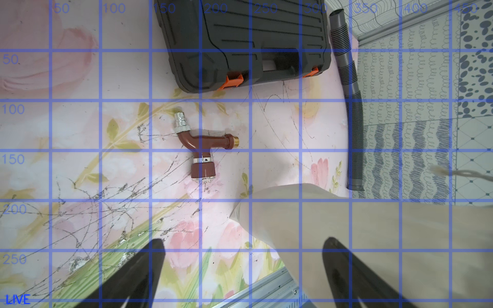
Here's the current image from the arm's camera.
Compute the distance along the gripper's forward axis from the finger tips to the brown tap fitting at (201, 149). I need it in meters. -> about 0.183 m
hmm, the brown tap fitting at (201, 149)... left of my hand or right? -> left
